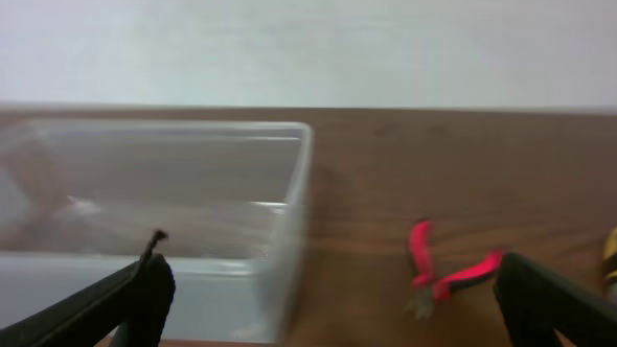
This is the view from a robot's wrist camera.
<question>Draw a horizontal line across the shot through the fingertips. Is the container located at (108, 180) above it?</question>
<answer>Yes.</answer>
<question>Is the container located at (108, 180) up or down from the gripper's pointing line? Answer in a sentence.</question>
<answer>It's down in the gripper's frame.</answer>
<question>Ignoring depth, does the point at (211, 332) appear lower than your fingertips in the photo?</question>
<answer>Yes.</answer>
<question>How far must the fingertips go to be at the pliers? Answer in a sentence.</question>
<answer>Distance is 225 mm.</answer>
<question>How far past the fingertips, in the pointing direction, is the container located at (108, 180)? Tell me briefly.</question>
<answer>The container: 265 mm.</answer>
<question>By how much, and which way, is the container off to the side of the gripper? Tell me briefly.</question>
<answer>257 mm to the left.</answer>
